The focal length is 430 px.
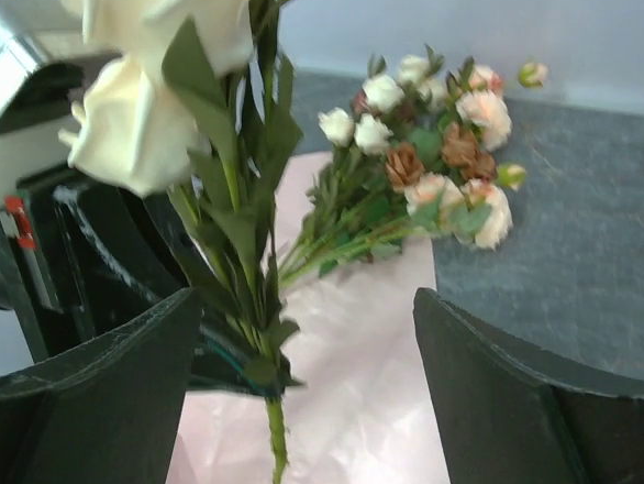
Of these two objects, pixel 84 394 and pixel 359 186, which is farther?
pixel 359 186

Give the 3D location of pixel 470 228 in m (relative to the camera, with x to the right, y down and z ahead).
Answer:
(0.158, -0.015, 0.459)

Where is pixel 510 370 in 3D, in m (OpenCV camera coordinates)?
(0.035, 0.024, 0.081)

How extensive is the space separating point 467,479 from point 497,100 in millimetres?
482

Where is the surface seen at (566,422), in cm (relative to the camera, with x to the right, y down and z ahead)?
(3.5, 2.6, 6.2)

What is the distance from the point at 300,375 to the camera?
0.49m

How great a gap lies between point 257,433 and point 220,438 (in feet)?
0.17

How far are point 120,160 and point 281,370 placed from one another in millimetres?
118

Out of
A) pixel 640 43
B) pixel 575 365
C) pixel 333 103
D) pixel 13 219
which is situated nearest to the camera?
pixel 575 365

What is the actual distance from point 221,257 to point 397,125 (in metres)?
0.41

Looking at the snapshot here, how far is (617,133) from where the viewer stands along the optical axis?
0.48 m

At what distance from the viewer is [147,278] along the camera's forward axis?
170 millimetres

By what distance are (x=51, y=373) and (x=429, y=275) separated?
44.7 cm

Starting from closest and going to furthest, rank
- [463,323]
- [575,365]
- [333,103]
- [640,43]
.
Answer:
[575,365]
[463,323]
[640,43]
[333,103]

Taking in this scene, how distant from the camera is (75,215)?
14.9 centimetres

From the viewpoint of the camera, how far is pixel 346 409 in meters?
0.45

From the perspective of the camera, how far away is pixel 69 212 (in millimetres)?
153

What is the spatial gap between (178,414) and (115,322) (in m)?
0.07

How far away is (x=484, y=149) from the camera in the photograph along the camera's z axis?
50.8 centimetres

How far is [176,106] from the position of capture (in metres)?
0.11

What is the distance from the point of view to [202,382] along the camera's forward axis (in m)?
0.19

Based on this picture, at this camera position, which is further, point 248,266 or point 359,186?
point 359,186

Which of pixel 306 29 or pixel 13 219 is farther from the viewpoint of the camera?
pixel 306 29
